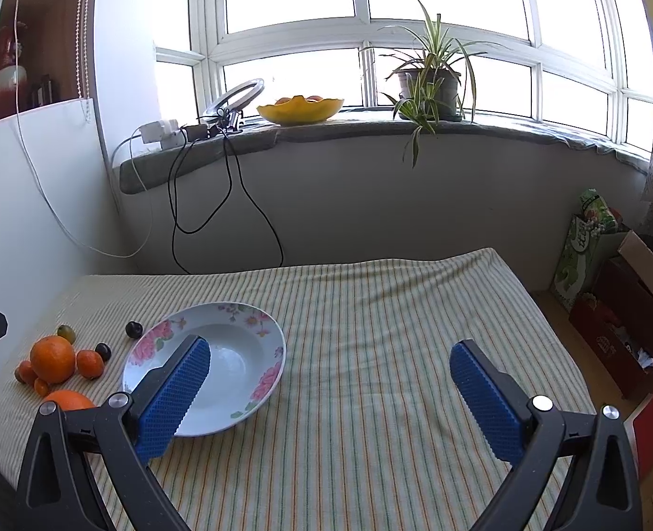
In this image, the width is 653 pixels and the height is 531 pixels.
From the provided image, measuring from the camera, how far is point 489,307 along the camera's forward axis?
0.31 metres

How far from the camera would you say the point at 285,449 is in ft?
0.67

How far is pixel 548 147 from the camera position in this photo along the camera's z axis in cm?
48.4

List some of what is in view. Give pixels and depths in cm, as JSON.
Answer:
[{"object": "table", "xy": [373, 337], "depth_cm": 30.8}]

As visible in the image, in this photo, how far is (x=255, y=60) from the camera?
3.475 ft

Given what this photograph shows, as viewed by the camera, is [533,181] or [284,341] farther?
[533,181]

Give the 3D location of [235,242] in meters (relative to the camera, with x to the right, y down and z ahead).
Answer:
(-0.206, -0.051, 0.633)

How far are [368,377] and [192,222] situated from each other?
528 millimetres

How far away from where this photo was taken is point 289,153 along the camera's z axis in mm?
534

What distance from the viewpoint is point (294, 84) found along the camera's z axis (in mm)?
1130

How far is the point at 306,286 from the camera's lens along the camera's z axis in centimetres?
40.4

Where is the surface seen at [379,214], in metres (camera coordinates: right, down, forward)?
(0.110, -0.105, 0.594)

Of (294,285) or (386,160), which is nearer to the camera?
(294,285)

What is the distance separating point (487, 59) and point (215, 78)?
1.23 meters

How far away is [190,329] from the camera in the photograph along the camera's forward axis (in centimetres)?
30.6

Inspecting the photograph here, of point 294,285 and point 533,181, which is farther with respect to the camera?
point 533,181

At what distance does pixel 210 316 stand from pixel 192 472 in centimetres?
18.3

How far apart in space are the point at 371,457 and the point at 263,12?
5.033ft
